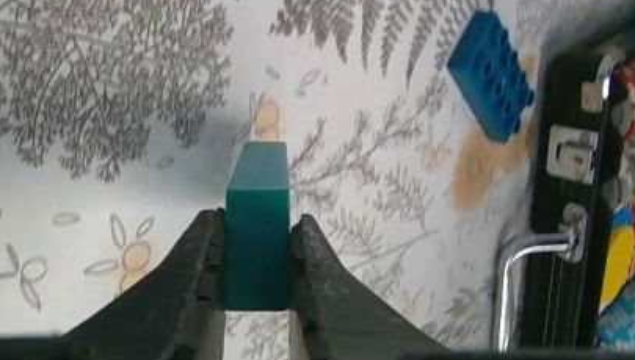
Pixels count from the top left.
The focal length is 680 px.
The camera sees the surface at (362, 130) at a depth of 26 cm.
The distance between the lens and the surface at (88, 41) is 16 cm.
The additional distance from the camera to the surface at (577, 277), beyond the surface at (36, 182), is 23 cm.
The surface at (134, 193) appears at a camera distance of 19 cm.
